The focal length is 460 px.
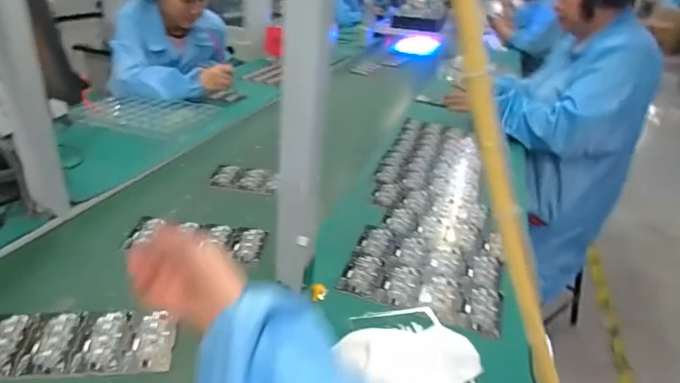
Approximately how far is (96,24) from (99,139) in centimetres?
156.6

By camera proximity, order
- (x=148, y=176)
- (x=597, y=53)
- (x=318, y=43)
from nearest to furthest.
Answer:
(x=148, y=176), (x=597, y=53), (x=318, y=43)

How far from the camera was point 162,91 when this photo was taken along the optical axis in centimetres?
137.5

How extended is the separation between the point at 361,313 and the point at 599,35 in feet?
3.706

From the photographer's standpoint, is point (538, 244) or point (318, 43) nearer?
point (538, 244)

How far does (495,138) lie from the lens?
40.9cm

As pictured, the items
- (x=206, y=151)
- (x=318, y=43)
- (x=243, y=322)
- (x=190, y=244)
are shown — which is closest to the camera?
(x=243, y=322)

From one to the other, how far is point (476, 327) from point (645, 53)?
102.1 centimetres

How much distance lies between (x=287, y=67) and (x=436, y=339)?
1.836 metres

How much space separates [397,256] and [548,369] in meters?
0.310

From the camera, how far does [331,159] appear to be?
223.4 cm

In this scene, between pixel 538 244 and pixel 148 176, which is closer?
pixel 148 176

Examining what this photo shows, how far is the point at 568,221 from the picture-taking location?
4.779ft

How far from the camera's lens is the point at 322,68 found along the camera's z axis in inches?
85.69

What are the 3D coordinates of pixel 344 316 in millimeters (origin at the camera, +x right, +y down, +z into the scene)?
(5, 164, 599)

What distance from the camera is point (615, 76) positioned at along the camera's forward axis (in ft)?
4.144

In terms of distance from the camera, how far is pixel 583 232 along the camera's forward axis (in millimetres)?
1510

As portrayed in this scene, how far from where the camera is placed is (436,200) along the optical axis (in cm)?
94.4

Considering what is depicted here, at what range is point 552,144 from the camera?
1.287 metres

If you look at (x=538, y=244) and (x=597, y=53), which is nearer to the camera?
(x=597, y=53)

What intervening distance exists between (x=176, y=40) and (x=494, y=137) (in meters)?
1.447

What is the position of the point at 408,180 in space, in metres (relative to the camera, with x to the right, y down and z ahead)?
(0.144, -0.021, 1.006)

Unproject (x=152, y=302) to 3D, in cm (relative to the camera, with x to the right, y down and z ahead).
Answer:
(-17.2, 10.1, 40.8)
